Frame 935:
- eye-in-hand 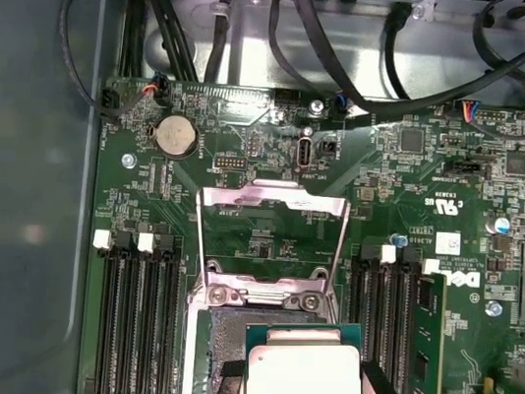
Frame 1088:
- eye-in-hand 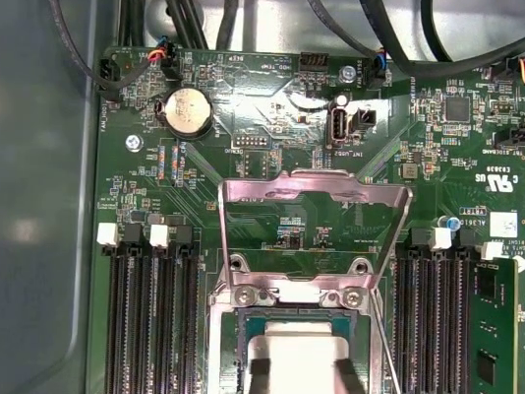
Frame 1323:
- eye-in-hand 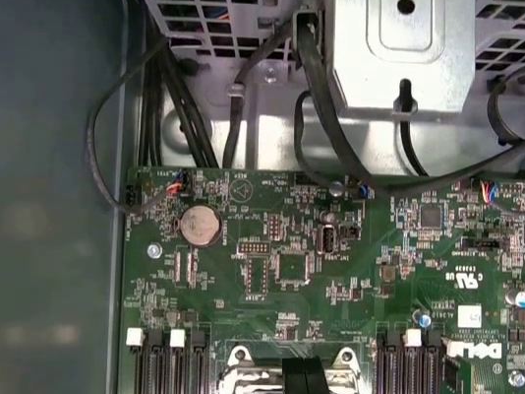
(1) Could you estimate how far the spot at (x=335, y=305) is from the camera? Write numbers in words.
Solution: twenty centimetres
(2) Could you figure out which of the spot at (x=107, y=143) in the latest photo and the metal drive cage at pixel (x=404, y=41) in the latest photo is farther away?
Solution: the spot at (x=107, y=143) in the latest photo
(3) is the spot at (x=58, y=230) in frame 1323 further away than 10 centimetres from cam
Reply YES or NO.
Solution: YES
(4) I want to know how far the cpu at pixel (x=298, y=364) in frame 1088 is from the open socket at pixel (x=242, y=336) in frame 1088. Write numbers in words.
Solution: three centimetres
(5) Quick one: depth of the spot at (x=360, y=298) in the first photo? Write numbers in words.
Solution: nineteen centimetres
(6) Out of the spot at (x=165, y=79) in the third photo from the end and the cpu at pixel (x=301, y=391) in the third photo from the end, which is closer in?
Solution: the cpu at pixel (x=301, y=391) in the third photo from the end
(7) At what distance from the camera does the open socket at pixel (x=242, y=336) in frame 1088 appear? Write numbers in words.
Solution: sixteen centimetres
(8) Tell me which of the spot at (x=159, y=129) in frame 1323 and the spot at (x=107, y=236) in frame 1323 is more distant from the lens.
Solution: the spot at (x=159, y=129) in frame 1323
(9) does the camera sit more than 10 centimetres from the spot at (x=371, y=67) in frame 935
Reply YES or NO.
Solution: YES
